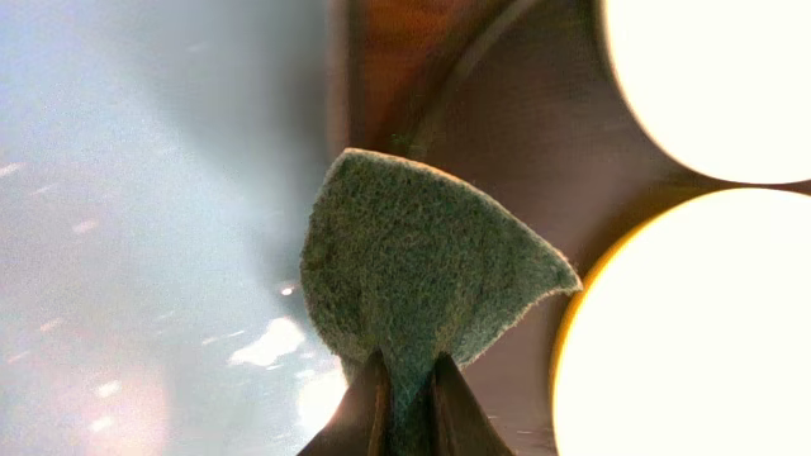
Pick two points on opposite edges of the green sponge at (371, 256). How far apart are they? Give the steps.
Actual size ≈ 5.0 cm
Endpoints: (314, 204), (478, 354)
Size in pixels = sqrt((478 - 314)^2 + (354 - 204)^2) = 222 px
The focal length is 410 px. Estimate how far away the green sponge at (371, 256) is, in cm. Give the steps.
Distance = focal length * actual size / size in pixels = 410 * 5.0 / 222 = 9.2 cm
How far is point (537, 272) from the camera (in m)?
0.095
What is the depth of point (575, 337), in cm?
19.0
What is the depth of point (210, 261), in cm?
16.7
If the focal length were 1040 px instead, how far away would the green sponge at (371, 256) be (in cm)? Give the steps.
Distance = focal length * actual size / size in pixels = 1040 * 5.0 / 222 = 23.4 cm
